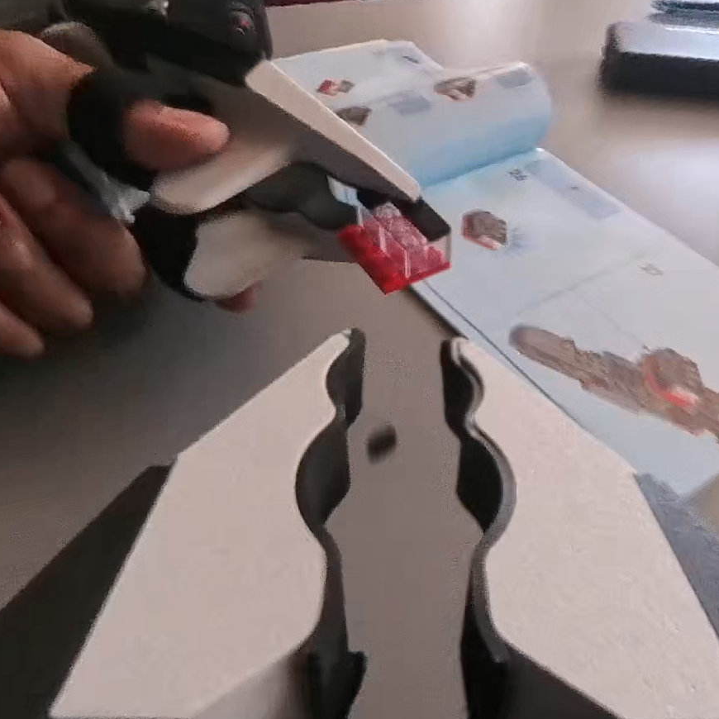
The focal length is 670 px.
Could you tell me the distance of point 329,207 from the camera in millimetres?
240

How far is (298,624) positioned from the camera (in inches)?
2.82

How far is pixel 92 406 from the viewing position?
24.2cm

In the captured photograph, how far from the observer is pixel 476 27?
490mm

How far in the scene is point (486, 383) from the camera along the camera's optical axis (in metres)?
0.115

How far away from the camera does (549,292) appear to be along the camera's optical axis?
281 mm

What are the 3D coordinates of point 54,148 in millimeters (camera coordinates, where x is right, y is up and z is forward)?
(-94, 65, 224)

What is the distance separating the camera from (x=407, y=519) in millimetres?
205

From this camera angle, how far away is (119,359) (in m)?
0.258

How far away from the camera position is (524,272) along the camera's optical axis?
291 mm
